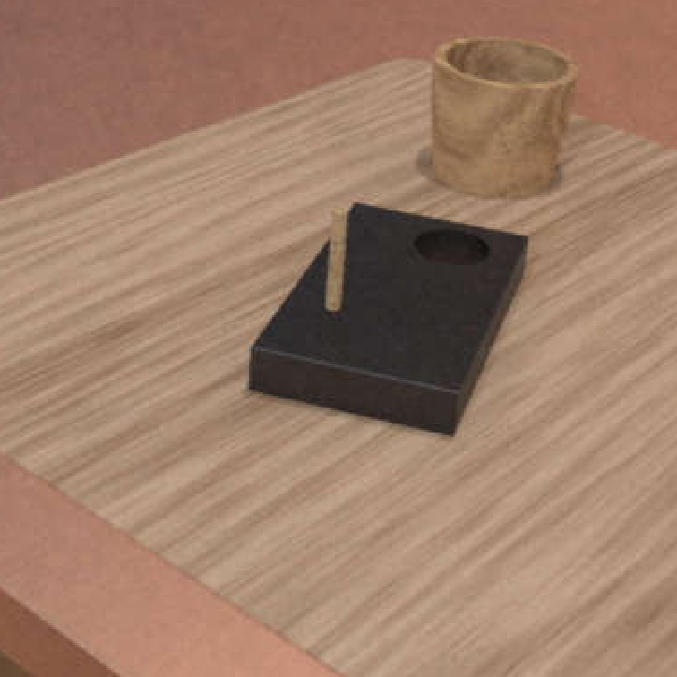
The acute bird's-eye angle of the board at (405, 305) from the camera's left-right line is 73°.
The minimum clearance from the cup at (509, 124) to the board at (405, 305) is 62 millimetres.
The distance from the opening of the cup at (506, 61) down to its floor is 49 millimetres.
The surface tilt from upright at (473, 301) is 90°.
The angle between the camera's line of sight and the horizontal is 31°.
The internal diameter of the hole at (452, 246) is 29 millimetres.
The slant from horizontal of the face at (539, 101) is 89°.
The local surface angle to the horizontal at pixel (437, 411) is 90°.
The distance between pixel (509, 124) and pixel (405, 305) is 137 millimetres.
